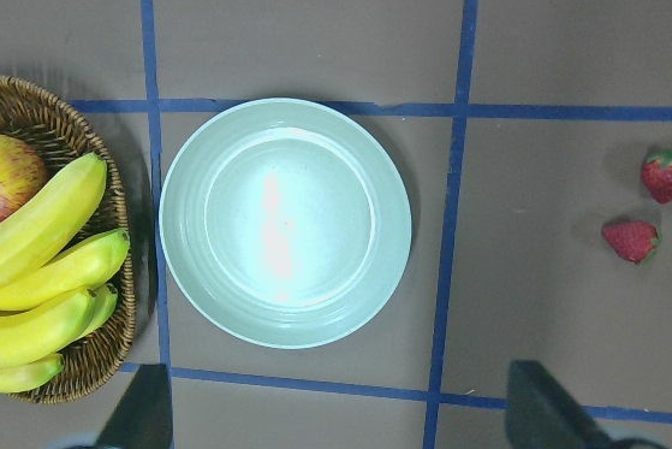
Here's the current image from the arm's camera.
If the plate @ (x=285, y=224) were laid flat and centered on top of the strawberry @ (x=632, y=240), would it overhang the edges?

Yes

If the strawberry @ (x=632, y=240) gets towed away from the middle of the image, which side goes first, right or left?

Right

